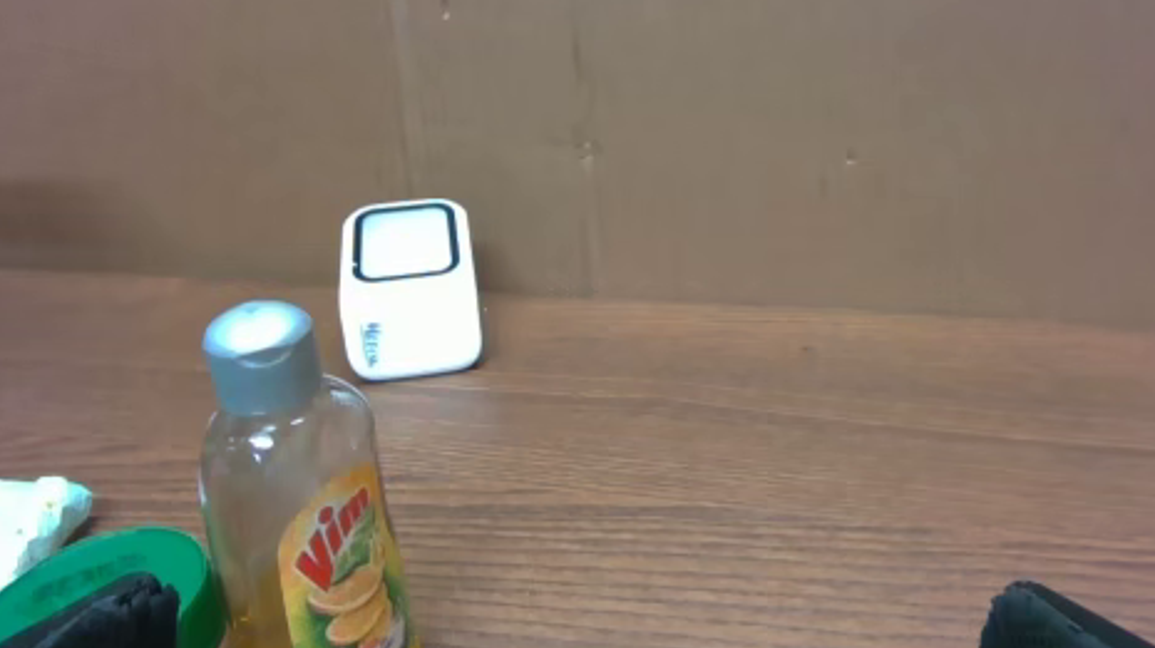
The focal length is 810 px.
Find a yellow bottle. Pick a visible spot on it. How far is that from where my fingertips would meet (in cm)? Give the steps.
Where the fingertips would meet: at (599, 620), depth ≈ 9.5 cm
Yellow bottle: at (301, 542), depth ≈ 24.8 cm
Ahead = object depth - fingertip depth = 24.8 - 9.5 = 15.3 cm
Right of the fingertips ≈ -9.2 cm
Down from the fingertips ≈ 3.2 cm
Straight-line distance = √(ahead² + right² + down²) = √(15.3² + (-9.2)² + 3.2²) = 18.1 cm
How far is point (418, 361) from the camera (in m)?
0.535
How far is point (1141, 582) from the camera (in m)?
0.347
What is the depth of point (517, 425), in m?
0.484
